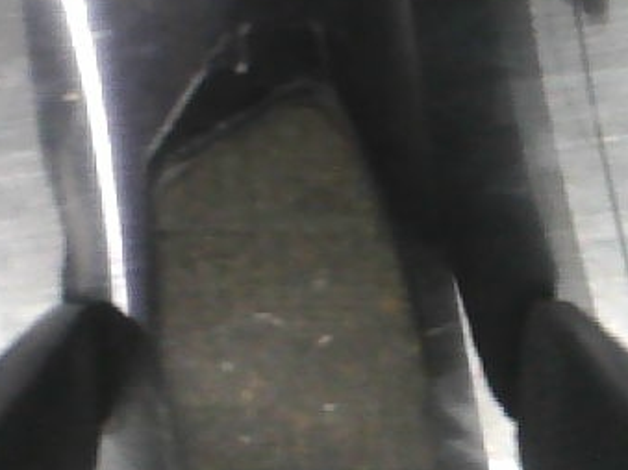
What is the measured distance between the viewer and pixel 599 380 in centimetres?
9.9

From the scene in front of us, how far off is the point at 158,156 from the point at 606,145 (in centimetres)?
5.7

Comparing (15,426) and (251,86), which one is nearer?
(15,426)

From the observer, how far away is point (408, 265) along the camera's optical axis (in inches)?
4.86

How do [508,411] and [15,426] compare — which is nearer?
[15,426]

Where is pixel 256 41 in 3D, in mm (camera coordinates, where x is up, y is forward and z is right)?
(24, 113, -7)

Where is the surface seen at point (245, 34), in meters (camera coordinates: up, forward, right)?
(0.025, 0.113, -0.009)

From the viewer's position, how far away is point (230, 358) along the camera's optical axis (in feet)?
0.41

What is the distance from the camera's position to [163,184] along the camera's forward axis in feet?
0.38

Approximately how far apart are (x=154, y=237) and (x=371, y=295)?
3.0 centimetres

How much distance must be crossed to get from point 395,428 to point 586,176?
42mm

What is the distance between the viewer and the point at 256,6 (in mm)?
109

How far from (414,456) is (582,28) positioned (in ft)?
0.20

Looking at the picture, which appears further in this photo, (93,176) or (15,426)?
(93,176)

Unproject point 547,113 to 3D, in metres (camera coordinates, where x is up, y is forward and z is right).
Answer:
(0.015, 0.114, 0.029)

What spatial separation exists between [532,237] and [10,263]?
6.9 cm

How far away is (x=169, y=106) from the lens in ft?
0.38

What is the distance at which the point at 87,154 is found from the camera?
118mm

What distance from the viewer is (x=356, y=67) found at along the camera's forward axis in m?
0.11

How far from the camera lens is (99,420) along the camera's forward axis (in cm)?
12.2

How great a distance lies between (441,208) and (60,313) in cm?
5.0
